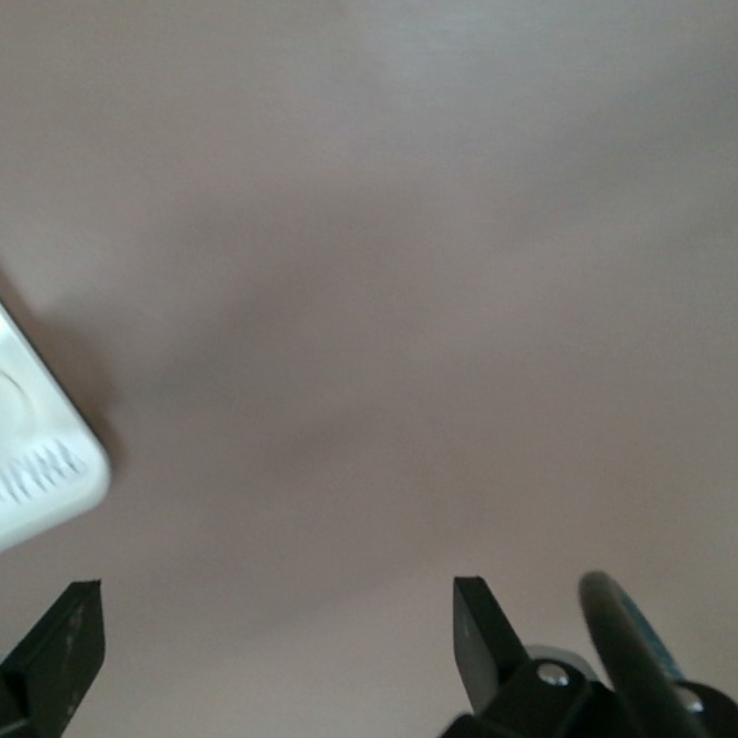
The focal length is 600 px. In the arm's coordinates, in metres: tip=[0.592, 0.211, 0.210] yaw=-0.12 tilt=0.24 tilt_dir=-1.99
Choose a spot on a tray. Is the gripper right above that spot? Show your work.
Tray: pixel (53, 480)
Spot straight below the gripper: (321, 350)
Offset right in the picture ≈ -0.179 m
Offset up in the picture ≈ -0.091 m
Picture right, in the arm's axes = (cos(yaw), sin(yaw)) = (cos(-0.12), sin(-0.12)) = (0.993, -0.120)
Picture up, in the arm's axes = (-sin(yaw), cos(yaw)) = (0.120, 0.993)
Move = offset right × picture right + offset up × picture up = -0.179 × (0.993, -0.120) + (-0.091) × (0.120, 0.993) = (-0.189, -0.069) m
Goal = tip + move = (0.592, 0.211) + (-0.189, -0.069) = (0.403, 0.142) m
Length of the move = √((-0.189)² + (-0.069)²) = 0.201 m
Lined up (within 0.02 m)? 0.201 ≥ 0.02, so no
